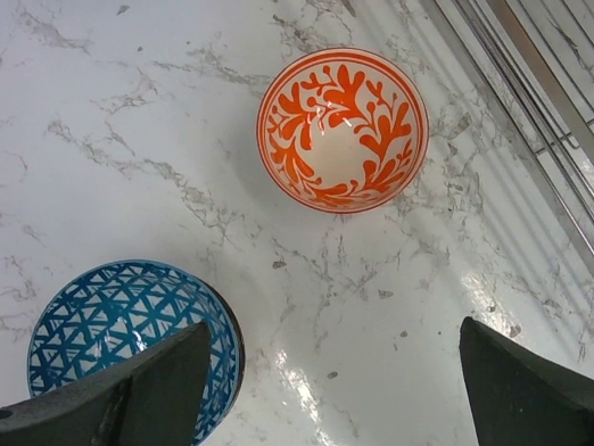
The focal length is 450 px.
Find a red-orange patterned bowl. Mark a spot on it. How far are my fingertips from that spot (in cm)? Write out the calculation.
Where the fingertips would meet: at (333, 330), depth: about 14.9 cm
Red-orange patterned bowl: at (344, 122), depth: about 34.1 cm
Ahead = object depth - fingertip depth = 34.1 - 14.9 = 19.2 cm
Right of the fingertips: about 0.6 cm
Down from the fingertips: about -13.5 cm
Total distance = sqrt(ahead^2 + right^2 + down^2) = sqrt(19.2^2 + 0.6^2 + (-13.5)^2) = 23.5 cm
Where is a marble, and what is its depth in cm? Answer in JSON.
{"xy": [113, 108], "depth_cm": 35.8}
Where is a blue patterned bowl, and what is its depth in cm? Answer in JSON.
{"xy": [123, 306], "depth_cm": 28.8}
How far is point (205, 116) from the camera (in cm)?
35.7
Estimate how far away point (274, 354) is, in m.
0.34
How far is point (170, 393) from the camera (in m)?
0.11
